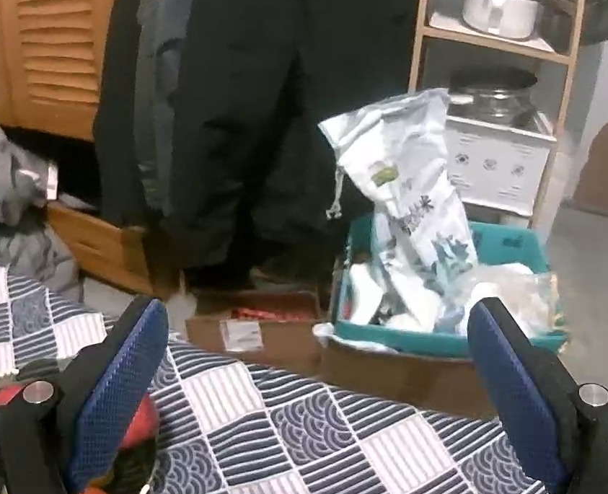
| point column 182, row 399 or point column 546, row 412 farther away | Point column 182, row 399. |
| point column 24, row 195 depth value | 88.3 cm. |
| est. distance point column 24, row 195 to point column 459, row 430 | 97.6 cm. |
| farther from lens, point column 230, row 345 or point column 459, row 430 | Point column 230, row 345. |
